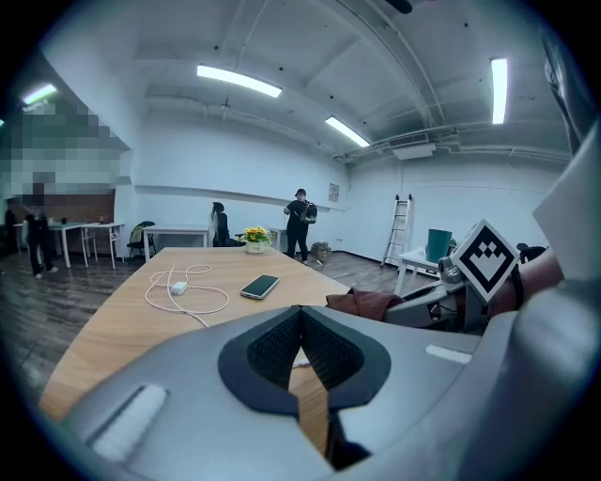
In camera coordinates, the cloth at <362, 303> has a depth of 0.18 meters.
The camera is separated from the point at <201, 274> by 0.49 meters.
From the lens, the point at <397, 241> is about 3.20 meters away.
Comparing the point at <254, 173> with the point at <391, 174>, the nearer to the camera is the point at <254, 173>.
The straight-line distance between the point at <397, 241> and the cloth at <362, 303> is 3.86 meters.
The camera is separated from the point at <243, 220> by 3.05 meters.
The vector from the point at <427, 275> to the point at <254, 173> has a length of 4.66 meters.
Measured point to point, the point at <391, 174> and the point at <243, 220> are 4.06 meters apart.
